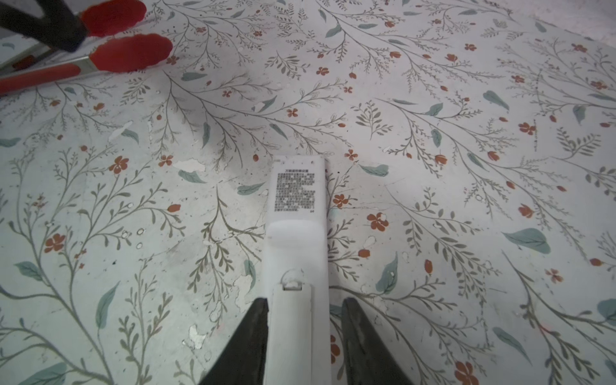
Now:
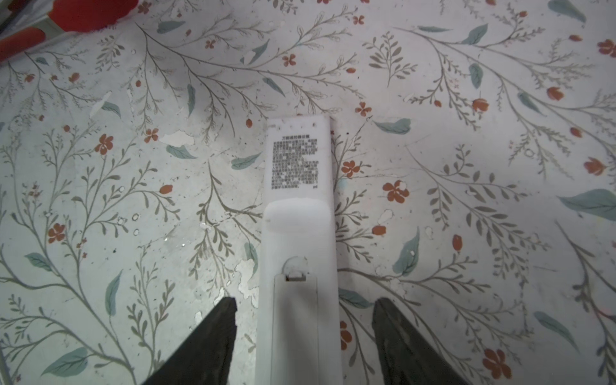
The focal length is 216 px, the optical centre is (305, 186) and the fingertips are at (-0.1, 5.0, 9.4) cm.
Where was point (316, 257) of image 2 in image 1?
[311, 270]
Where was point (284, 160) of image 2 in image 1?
[286, 188]
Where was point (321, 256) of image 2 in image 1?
[316, 270]
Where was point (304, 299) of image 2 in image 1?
[300, 306]
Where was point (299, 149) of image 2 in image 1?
[300, 180]
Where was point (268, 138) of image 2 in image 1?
[273, 170]
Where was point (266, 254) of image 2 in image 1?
[266, 267]
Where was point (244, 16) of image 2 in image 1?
[257, 76]
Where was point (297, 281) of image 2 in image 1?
[294, 290]
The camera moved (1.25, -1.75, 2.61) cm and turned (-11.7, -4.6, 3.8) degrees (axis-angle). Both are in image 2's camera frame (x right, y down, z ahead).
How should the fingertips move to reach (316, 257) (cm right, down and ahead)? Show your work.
Same point in image 1: (311, 270)
Lens distortion: small
With the camera's turn undone = (311, 270) rotated by (11.7, 4.6, -3.8) degrees = (332, 222)
Disparity in y = 222 - 257 = -35 px
Pixels from centre = 222 - 186 = 36 px
Depth = (focal length × move down - pixels from centre × move ahead) / disparity = (216 × (-1.75) - 36 × 2.61) / (-35) = (-378 - 93.96) / (-35) = -471.96 / (-35) = 13.5 cm
Right of the camera ≈ 0.7 cm
Down from the camera ≈ 4.1 cm
From the fingertips = (right, down, depth) - fingertips = (0.7, 4.1, 13.5) - (-0.1, 5.0, 9.4) = (0.8, -0.9, 4.1) cm
Would the fingertips close on that exact spot? no
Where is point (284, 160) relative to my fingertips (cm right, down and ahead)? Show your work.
Same point in image 1: (286, 188)
Lens distortion: small
With the camera's turn undone = (286, 188) rotated by (11.7, 4.6, -3.8) degrees = (302, 144)
Disparity in x = 302 - 284 = 18 px
Pixels from centre = 302 - 305 = -3 px
Depth = (focal length × move right - pixels from centre × move ahead) / disparity = (216 × 1.25 - (-3) × 2.61) / 18 = (270 - (-7.83)) / 18 = 277.83 / 18 = 15.4 cm
Right of the camera ≈ -1.5 cm
Down from the camera ≈ -1.7 cm
From the fingertips = (right, down, depth) - fingertips = (-1.5, -1.7, 15.4) - (-0.1, 5.0, 9.4) = (-1.4, -6.7, 6.0) cm
Would the fingertips close on that exact spot? no
